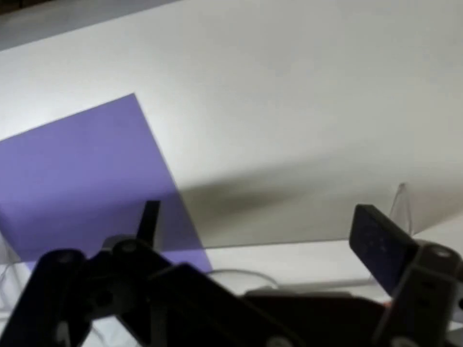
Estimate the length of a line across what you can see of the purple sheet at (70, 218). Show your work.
Actual size ≈ 25.7 cm
Edges: (7, 242), (173, 180)
Apparent size = sqrt((173 - 7)^2 + (242 - 180)^2) = 177 px
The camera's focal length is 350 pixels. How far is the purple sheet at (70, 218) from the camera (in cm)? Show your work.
Depth = focal length * actual size / apparent size = 350 * 25.7 / 177 = 50.8 cm
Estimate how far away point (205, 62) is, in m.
0.44
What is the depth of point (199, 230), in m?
0.55
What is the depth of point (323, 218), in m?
0.57
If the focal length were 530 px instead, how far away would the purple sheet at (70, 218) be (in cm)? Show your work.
Depth = focal length * actual size / apparent size = 530 * 25.7 / 177 = 77.0 cm
